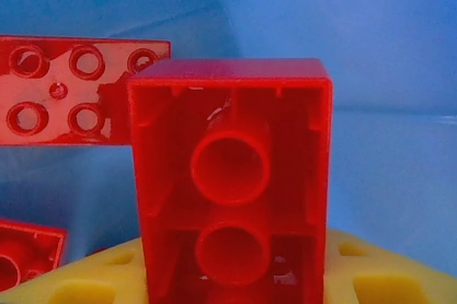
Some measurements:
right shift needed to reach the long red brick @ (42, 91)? No
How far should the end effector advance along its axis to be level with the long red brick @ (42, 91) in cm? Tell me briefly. It's 4.3 cm.
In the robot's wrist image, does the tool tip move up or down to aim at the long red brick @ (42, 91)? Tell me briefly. Up, in the camera frame.
